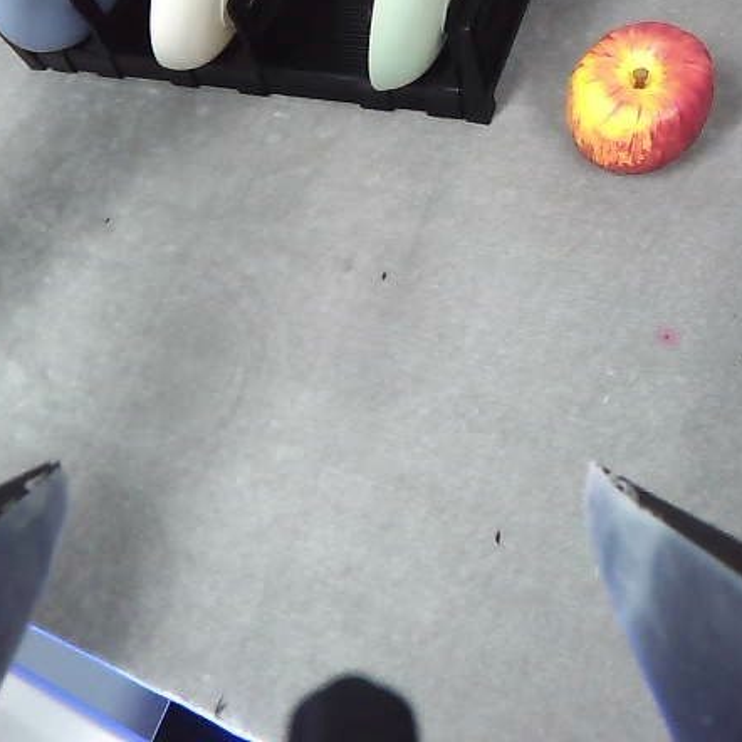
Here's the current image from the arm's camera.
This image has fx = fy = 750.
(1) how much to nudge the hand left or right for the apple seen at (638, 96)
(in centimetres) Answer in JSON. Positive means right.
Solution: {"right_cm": 14.6}
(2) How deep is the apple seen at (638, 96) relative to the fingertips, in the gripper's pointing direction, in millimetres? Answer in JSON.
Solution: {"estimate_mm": 277}
